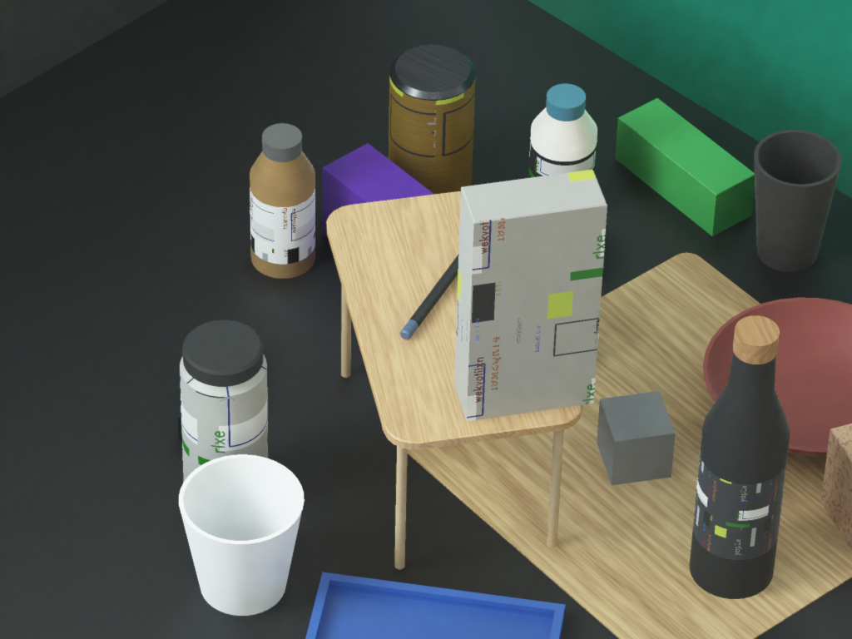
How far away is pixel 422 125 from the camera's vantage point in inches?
114.07

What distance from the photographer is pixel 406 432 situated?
2.572m

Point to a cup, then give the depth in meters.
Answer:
(793,196), 2.856 meters

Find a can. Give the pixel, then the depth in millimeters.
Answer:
(433, 116), 2891 millimeters

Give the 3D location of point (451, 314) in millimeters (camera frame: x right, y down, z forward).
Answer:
(18, -4, 2660)

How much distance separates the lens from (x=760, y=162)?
9.476ft

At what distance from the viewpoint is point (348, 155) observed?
9.540 feet

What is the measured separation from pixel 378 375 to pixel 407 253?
12.9cm

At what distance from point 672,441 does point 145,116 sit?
22.51 inches

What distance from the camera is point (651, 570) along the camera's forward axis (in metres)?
2.683

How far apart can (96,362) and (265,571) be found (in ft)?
0.971

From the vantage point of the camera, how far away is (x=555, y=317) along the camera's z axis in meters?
2.531

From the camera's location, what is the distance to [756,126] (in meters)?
3.322

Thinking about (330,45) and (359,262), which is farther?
(330,45)

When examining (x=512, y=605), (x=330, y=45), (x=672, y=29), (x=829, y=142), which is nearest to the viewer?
(x=512, y=605)

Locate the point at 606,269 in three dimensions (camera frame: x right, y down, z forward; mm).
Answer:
(139, -39, 2918)

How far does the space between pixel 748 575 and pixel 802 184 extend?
350mm

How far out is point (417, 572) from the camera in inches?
105.44

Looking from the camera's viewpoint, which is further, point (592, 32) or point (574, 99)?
point (592, 32)
